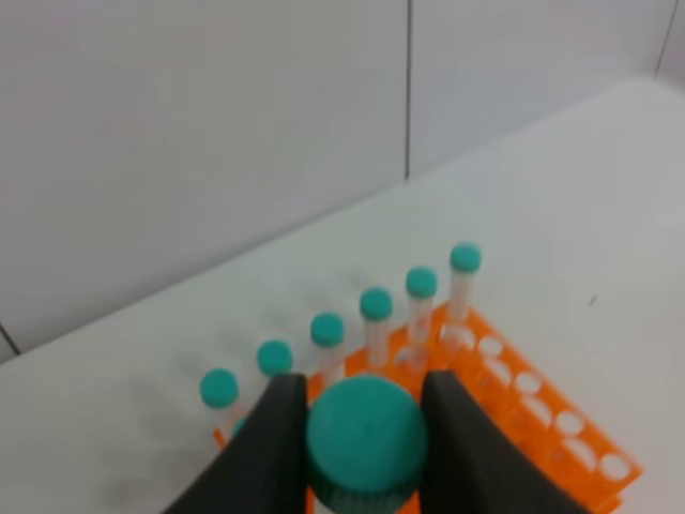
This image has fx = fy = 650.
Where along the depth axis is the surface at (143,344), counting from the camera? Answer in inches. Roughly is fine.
23 in

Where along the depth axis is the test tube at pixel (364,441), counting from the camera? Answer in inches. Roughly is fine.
4 in

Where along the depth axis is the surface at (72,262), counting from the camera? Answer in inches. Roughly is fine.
21 in

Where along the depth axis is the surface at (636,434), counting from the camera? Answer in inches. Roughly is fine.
19 in

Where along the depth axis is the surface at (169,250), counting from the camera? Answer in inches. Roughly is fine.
23 in

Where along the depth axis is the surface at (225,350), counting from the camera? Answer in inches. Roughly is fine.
23 in

